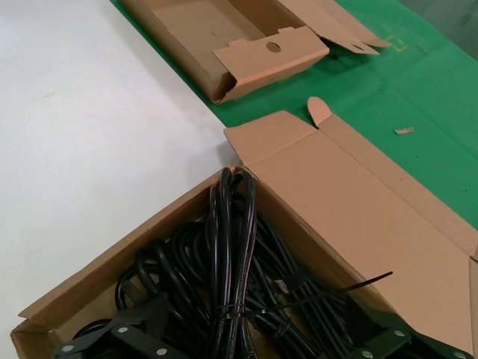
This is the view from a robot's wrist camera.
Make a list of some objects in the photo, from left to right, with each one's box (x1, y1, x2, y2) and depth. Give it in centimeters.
- open cardboard box: [12, 98, 478, 359]; 32.4 cm
- black cable bundle: [115, 168, 389, 359]; 19.7 cm
- open cardboard box: [121, 0, 329, 103]; 33.1 cm

